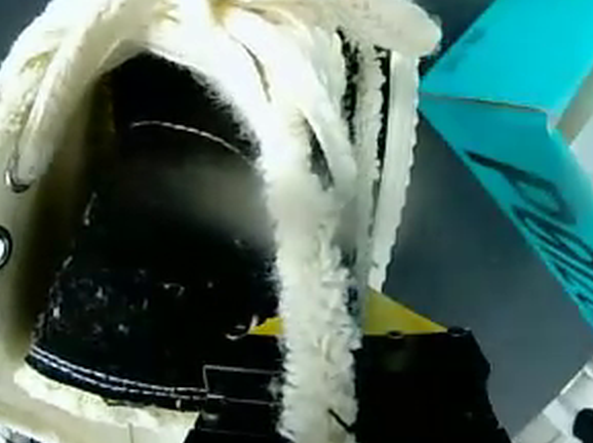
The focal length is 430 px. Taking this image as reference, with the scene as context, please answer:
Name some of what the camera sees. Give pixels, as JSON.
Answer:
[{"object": "laces", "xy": [308, 265]}]

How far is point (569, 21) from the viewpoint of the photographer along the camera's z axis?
17.3 cm

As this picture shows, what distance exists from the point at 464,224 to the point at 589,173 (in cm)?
14.4

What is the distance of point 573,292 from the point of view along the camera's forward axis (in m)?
0.358

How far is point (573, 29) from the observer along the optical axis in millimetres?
165

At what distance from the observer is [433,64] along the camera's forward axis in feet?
0.960

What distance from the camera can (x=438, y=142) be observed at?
31.5 centimetres

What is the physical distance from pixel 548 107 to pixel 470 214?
0.636 feet

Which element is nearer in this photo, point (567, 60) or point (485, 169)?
point (567, 60)

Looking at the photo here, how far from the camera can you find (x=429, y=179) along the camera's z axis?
0.323m

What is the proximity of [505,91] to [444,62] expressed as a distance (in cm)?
10.5

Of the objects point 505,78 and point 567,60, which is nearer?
point 567,60

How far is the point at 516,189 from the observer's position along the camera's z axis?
262mm

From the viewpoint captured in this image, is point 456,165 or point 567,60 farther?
point 456,165

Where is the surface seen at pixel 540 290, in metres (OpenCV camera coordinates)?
(0.237, 0.078, 0.380)

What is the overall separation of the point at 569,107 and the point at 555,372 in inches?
12.32

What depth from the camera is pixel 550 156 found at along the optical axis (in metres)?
0.175

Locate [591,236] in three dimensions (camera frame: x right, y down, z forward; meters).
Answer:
(0.166, 0.016, 0.206)
